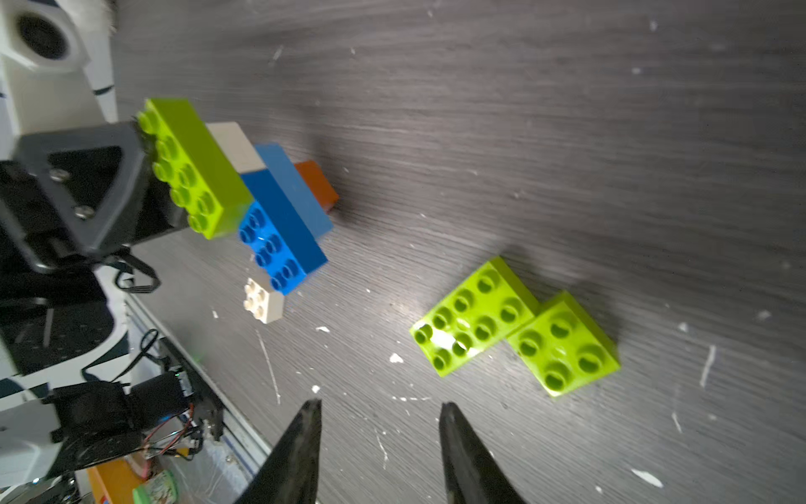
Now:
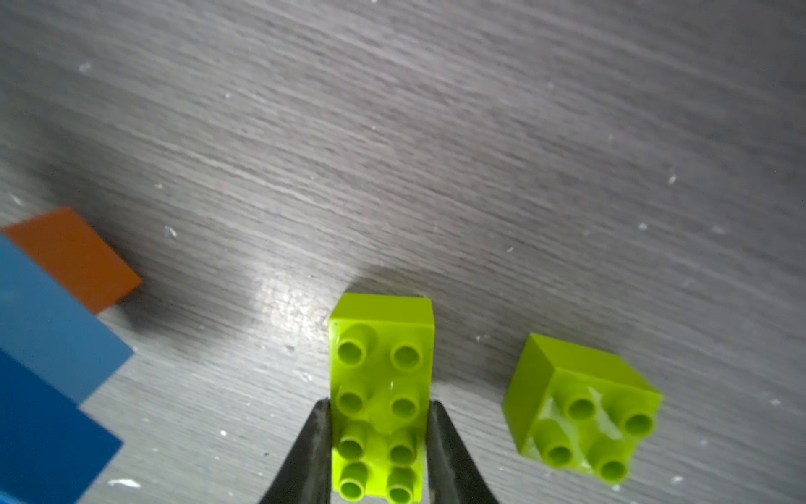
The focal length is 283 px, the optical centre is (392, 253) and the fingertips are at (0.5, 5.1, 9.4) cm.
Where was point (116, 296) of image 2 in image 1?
[329, 202]
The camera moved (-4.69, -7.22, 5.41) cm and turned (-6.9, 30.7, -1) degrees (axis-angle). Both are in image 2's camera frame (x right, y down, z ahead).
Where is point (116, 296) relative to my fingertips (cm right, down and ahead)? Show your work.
In image 1: (329, 202)
Lens distortion: small
Corrected for the turn = (329, 202) rotated by (6.9, -30.7, 1) degrees = (120, 137)
Disparity in y = 137 − 296 = -159 px
Pixels from centre = 137 − 253 = -116 px
Depth = (focal length × move down − pixels from centre × move ahead) / disparity = (283 × (-7.22) − (-116) × 5.41) / (-159) = (-2043.26 − (-627.56)) / (-159) = -1415.7 / (-159) = 8.9 cm
Right of the camera = (x − centre x) × depth / focal length = (116 − 392) × 8.9 / 283 = -8.7 cm
Down from the camera = (y − centre y) × depth / focal length = (296 − 253) × 8.9 / 283 = 1.4 cm
From the fingertips = (right, down, depth) − fingertips = (-8.7, 1.4, 8.9) − (0.5, 5.1, 9.4) = (-9.2, -3.7, -0.5) cm
Between the fingers? no
